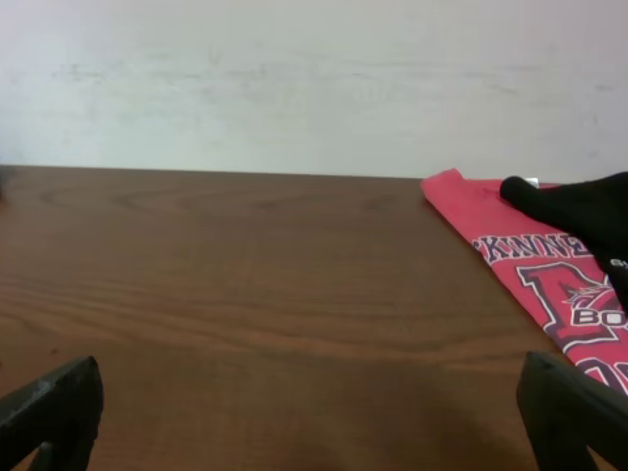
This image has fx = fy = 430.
Measured in 3D, the distance from the spot at pixel [28, 192] to the spot at pixel [160, 115] is 20.9cm.
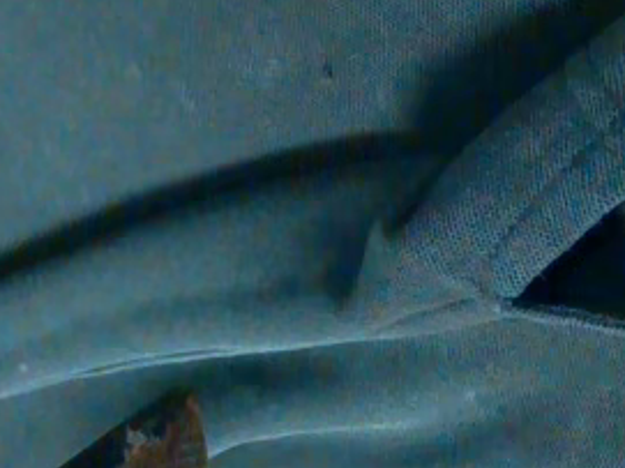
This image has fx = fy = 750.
Measured in 3D, the distance from the turned-over cuff near [600, 151] to the spot at pixel [229, 93] is 8.4cm.
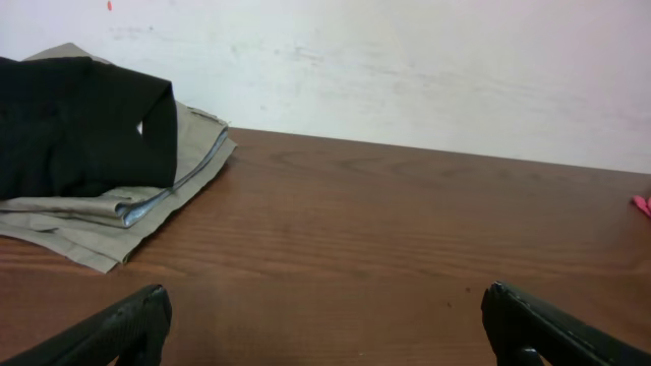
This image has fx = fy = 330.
Measured in 3D, the distance from the black garment near [70, 121] to the spot at pixel [622, 63] is 90.6cm.
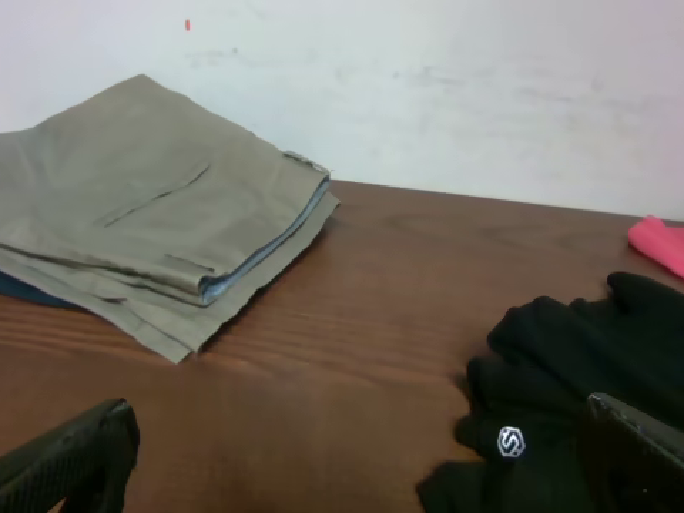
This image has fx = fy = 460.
Measured in 3D, the distance from the spot at pixel [185, 107] to the white wall near [470, 86] is 32.2cm.
